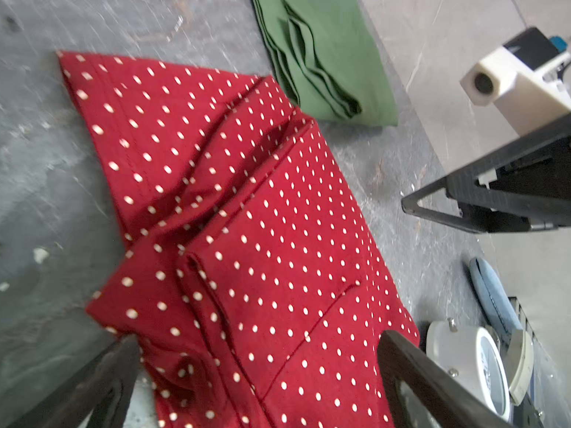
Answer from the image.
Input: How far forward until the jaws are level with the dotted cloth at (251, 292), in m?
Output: Approximately 0.042m
